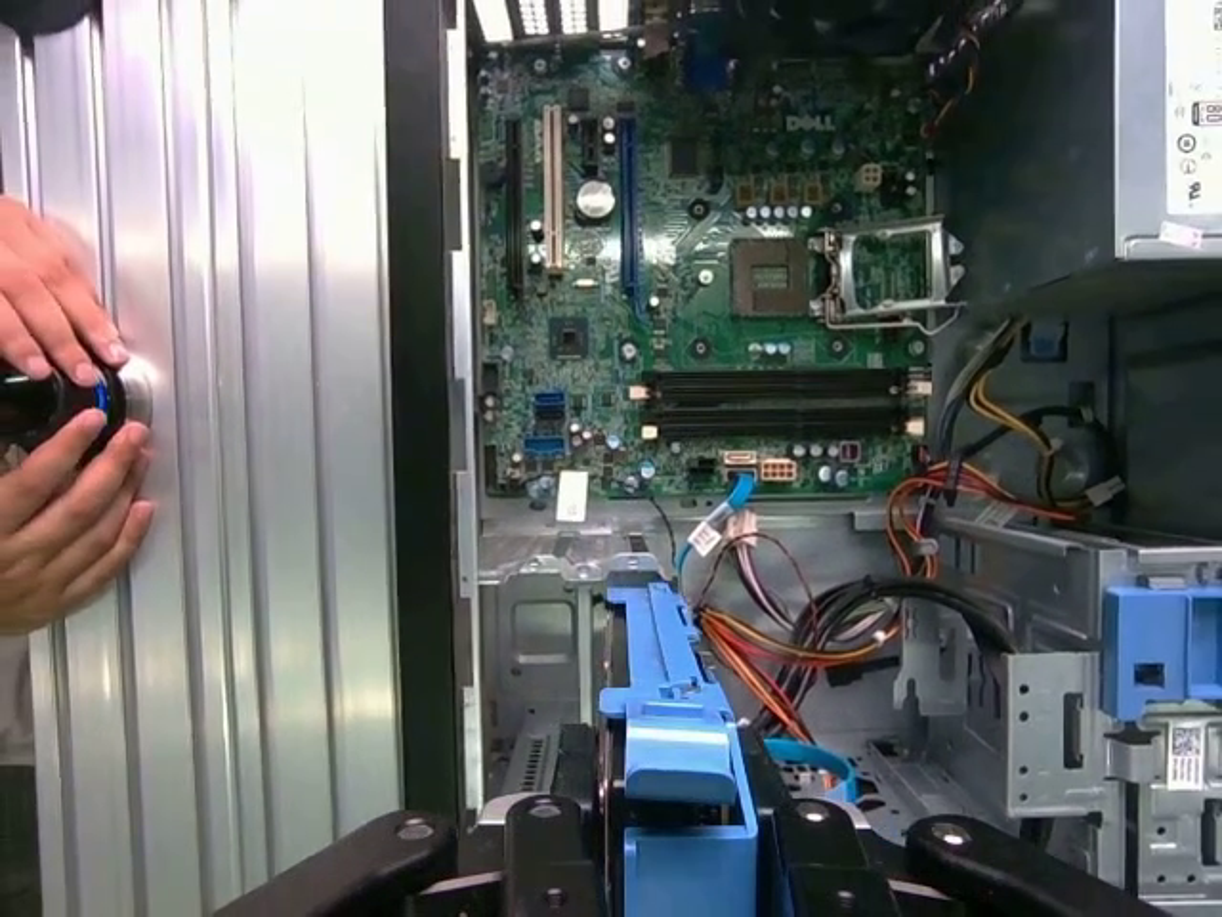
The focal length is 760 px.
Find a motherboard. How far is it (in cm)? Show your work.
Position in the image: (676, 342)
Edge pixels: (703, 73), (703, 493)
Size in the image = 493 - 73 = 420 px
Real size ≈ 23.0 cm
Distance from the camera = focal length × real size / size in the image = 760 × 23.0 / 420 = 41.6 cm
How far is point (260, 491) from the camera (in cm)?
43.5
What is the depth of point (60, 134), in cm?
42.8
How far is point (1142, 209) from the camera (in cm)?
27.2
